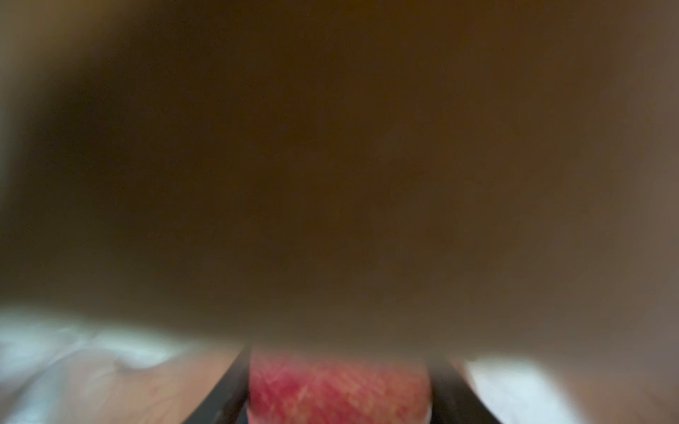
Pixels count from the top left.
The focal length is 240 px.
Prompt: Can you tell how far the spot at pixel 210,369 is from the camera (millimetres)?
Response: approximately 87 millimetres

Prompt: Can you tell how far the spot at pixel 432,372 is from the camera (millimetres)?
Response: approximately 80 millimetres

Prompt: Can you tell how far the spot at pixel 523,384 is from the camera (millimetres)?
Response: approximately 93 millimetres

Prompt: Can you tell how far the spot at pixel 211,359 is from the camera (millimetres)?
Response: approximately 88 millimetres

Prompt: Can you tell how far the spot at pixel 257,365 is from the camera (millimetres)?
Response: approximately 74 millimetres

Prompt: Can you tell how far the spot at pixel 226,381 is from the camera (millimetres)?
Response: approximately 72 millimetres

